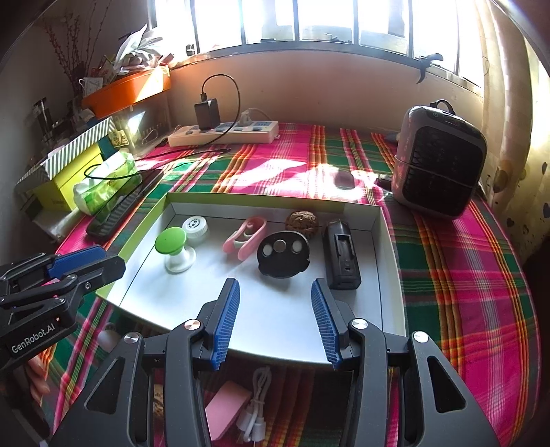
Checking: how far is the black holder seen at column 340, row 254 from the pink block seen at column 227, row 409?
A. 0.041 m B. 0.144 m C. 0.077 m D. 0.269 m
B
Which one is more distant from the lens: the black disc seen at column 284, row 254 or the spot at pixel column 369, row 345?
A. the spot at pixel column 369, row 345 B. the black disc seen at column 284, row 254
B
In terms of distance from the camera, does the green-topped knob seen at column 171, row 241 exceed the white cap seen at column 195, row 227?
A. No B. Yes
A
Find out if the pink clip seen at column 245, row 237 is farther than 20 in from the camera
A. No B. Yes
A
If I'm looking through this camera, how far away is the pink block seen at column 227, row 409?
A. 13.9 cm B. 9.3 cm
B
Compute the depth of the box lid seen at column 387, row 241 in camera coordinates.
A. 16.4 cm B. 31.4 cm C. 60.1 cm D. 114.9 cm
A
